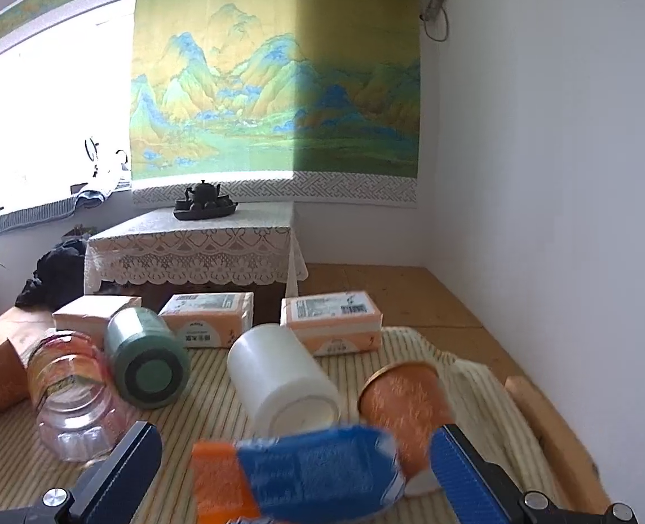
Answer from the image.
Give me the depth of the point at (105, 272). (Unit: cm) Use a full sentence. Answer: The depth of the point at (105, 272) is 105.0 centimeters.
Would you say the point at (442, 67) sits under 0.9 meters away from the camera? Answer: No.
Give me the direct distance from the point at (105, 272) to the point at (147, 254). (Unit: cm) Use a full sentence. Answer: Going straight from the point at (105, 272) to the point at (147, 254) covers 18.9 centimeters.
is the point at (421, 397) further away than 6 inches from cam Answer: Yes.
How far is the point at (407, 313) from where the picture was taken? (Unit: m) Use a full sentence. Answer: The camera is separated from the point at (407, 313) by 1.279 meters.
